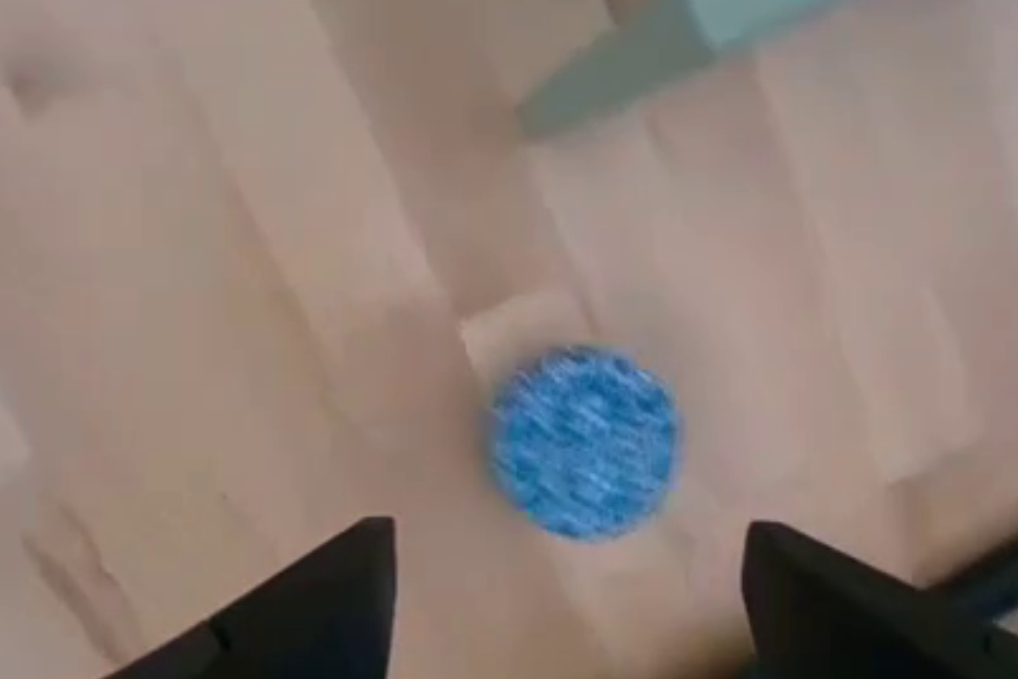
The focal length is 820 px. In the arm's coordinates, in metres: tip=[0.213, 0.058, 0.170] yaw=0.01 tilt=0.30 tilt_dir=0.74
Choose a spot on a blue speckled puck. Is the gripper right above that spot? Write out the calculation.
Blue speckled puck: at (588, 421)
Where the gripper would land: (417, 385)
Gap right in the image ≈ 0.050 m
Gap up in the image ≈ -0.008 m
Image right, in the arm's axes = (cos(yaw), sin(yaw)) = (cos(0.01), sin(0.01)) = (1.000, 0.010)
Image up, in the arm's axes = (-sin(yaw), cos(yaw)) = (-0.010, 1.000)
Move = gap right × image right + gap up × image up = 0.050 × (1.000, 0.010) + (-0.008) × (-0.010, 1.000) = (0.050, -0.007) m
New position = tip + move = (0.213, 0.058) + (0.050, -0.007) = (0.263, 0.051) m
Distance to move = √(0.050² + (-0.007)²) = 0.050 m
Lined up (within 0.02 m)? 0.050 ≥ 0.02, so no
